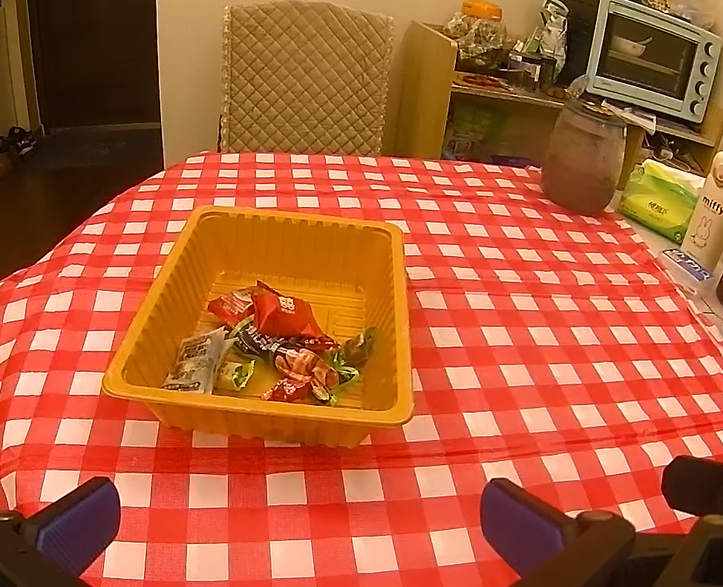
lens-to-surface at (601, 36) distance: 1.292 meters
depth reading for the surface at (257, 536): 0.337 meters
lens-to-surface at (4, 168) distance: 2.437 meters
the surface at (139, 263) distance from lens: 0.578 meters
